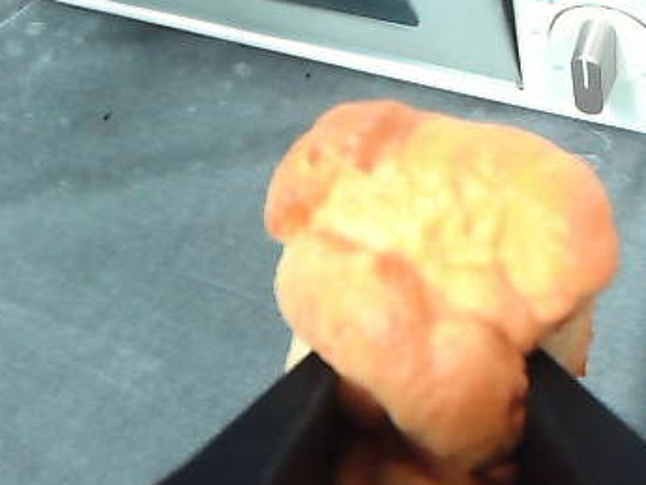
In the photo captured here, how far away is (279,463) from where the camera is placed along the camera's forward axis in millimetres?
91

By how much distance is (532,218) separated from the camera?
4.00 inches

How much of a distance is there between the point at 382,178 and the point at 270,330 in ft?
0.806

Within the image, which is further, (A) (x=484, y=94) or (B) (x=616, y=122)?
(A) (x=484, y=94)

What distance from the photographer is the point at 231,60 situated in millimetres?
415

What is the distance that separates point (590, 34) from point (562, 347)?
175 millimetres

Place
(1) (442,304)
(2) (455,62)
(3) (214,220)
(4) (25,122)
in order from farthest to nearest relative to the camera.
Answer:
(4) (25,122)
(3) (214,220)
(2) (455,62)
(1) (442,304)

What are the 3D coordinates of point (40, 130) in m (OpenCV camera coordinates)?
(-0.136, -0.055, 0.425)

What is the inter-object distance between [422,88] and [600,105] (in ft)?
0.374

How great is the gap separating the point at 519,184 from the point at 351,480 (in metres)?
0.042

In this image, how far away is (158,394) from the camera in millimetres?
348

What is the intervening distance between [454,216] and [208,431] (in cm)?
25.2

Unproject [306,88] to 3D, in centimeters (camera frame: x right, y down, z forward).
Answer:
(-0.8, -7.2, 39.6)

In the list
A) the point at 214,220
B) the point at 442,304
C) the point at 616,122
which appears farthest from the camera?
the point at 214,220

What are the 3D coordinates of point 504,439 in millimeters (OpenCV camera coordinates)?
(21, 23, 101)

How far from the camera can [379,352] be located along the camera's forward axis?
0.098 metres

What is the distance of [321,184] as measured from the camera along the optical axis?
0.109 meters

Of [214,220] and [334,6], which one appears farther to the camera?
[214,220]

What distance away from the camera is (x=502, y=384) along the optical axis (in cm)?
9.8

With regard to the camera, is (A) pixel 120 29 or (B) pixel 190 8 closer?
(B) pixel 190 8

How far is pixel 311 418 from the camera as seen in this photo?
3.97 inches

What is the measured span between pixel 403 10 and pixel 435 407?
0.794ft

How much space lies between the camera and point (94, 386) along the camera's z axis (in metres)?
0.357
